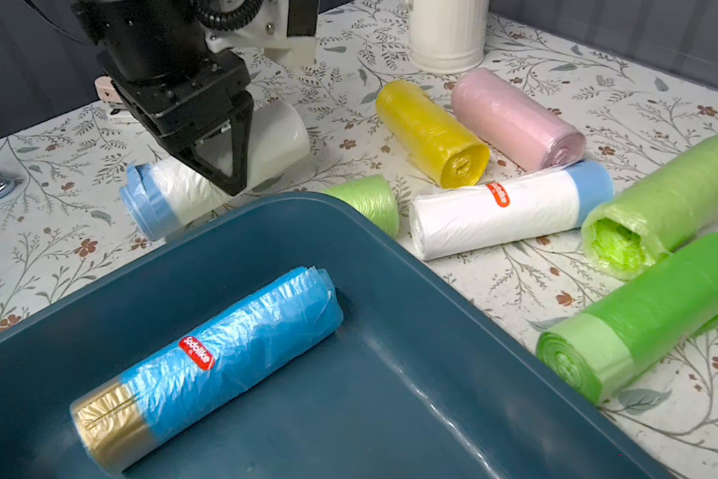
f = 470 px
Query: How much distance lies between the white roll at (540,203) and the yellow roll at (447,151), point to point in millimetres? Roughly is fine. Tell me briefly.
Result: Straight line: 90 millimetres.
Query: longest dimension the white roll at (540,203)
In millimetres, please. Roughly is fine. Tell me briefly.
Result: I'd guess 151 millimetres.
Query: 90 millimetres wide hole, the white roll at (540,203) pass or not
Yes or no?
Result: yes
